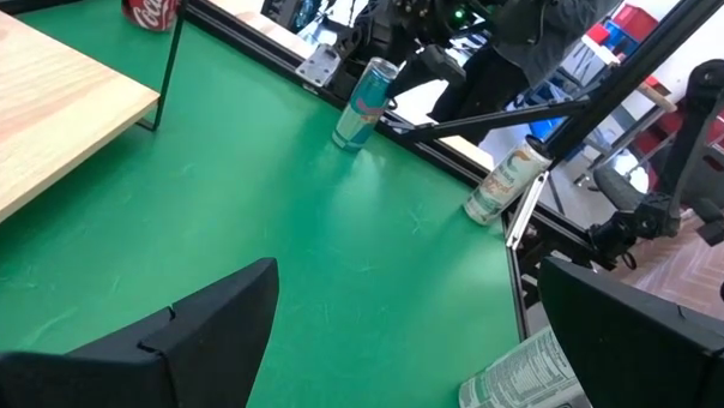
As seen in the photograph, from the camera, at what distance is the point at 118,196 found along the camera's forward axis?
0.361 metres

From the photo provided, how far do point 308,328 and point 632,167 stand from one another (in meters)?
4.066

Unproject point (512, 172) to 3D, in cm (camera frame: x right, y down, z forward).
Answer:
(22.5, -4.7, 57.3)

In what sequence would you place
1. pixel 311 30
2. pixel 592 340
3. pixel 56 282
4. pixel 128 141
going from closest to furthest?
pixel 592 340
pixel 56 282
pixel 128 141
pixel 311 30

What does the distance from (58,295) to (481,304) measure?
443 mm

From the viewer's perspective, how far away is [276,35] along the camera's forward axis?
2.543ft

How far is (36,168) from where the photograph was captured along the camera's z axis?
29.0 centimetres

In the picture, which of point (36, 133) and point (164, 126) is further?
point (164, 126)

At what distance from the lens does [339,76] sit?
0.665 m

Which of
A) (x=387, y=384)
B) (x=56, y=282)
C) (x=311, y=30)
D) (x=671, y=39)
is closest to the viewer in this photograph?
(x=56, y=282)

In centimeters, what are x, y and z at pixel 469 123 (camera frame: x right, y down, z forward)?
(18.2, -13.7, 65.2)

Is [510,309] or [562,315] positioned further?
[510,309]

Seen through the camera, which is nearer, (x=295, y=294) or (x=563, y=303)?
(x=563, y=303)

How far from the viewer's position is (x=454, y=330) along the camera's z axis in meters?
0.448

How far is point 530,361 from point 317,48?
66.5 centimetres

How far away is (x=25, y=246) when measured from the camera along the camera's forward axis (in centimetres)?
29.1

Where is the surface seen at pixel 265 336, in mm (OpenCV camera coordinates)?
(-24, 33, 97)

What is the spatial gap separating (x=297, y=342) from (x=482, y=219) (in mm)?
401

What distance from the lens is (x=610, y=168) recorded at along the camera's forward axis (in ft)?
6.827

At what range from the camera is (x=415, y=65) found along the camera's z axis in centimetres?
50.2

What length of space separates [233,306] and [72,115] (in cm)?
35.9

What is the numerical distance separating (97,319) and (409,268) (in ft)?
1.065

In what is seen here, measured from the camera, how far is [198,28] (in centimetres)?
67.1
